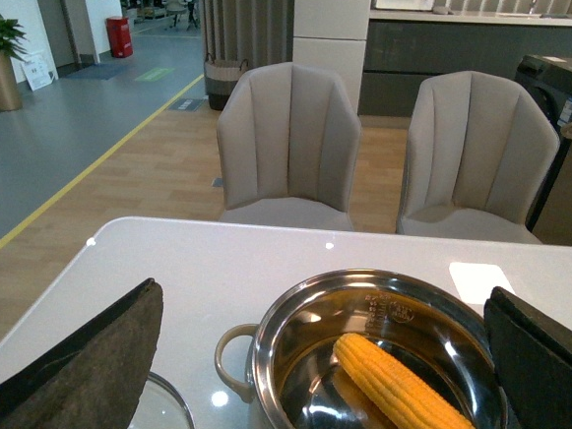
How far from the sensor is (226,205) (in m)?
1.425

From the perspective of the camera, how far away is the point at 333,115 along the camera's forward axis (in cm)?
130.7

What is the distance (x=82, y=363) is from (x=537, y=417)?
91mm

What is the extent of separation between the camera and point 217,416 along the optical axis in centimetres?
45.1

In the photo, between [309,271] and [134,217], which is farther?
[134,217]

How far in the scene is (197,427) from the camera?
44.0 cm

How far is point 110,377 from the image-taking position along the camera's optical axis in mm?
76

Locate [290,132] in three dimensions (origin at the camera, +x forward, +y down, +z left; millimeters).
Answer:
(1393, -291, -18)

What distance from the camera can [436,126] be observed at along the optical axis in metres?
1.254

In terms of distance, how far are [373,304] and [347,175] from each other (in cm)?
91.6

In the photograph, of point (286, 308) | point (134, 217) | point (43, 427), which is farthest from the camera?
point (134, 217)

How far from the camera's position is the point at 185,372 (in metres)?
0.501

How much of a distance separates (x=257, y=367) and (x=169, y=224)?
1.649 feet

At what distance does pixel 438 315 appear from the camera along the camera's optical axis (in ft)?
1.407

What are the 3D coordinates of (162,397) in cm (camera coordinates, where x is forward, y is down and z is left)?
(46.5, 21.7, 14.6)

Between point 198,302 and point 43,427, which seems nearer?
point 43,427

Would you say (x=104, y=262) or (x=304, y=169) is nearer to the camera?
(x=104, y=262)

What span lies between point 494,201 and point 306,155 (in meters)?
0.678

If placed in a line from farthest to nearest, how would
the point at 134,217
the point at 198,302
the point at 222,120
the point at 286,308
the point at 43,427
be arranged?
1. the point at 222,120
2. the point at 134,217
3. the point at 198,302
4. the point at 286,308
5. the point at 43,427

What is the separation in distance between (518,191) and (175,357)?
1247mm

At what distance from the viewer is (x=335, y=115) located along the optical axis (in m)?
1.300

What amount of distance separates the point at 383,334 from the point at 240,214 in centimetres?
97.3

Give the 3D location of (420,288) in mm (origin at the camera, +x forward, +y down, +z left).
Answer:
(446, 84, -153)
